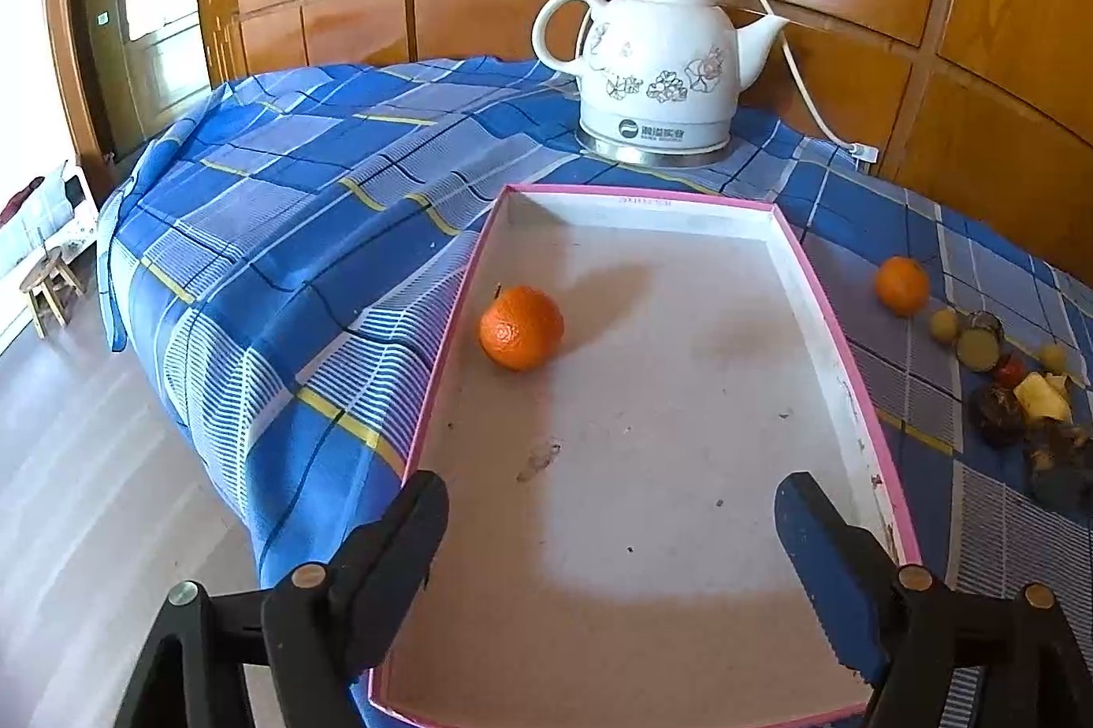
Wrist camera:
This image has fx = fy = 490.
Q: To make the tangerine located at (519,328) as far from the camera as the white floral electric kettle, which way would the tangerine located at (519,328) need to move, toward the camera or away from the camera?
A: away from the camera
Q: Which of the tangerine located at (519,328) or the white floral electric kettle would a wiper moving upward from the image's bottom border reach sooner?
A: the tangerine
